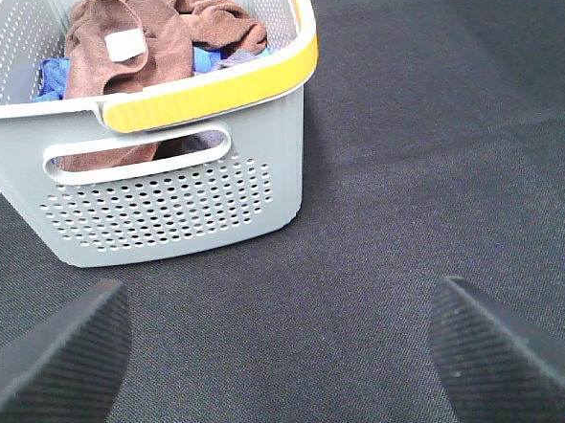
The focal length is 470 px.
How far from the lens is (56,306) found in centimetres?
41.0

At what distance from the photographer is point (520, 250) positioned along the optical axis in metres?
0.417

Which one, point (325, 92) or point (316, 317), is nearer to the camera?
point (316, 317)

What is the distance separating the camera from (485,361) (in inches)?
3.81

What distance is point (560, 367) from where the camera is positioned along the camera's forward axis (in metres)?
0.079

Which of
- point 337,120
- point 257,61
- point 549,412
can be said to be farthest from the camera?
point 337,120

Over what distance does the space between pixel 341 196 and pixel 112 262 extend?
220 mm

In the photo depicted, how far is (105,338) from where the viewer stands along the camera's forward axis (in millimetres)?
105

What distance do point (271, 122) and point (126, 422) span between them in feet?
0.783

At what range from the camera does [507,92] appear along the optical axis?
21.43 inches

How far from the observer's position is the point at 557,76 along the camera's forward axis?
557mm

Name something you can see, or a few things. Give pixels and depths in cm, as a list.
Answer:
- blue cloth (56, 76): 47.8 cm
- grey perforated basket (167, 211): 37.0 cm
- towel (109, 52): 45.5 cm

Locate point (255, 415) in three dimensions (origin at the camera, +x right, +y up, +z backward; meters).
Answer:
(-0.020, -0.146, -0.347)

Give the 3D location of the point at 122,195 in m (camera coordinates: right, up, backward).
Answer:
(-0.117, 0.012, -0.344)

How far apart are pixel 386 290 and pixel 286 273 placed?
0.085m

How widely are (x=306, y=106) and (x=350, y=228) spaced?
0.181m

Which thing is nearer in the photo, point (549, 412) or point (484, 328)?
point (549, 412)

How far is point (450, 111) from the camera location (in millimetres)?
531
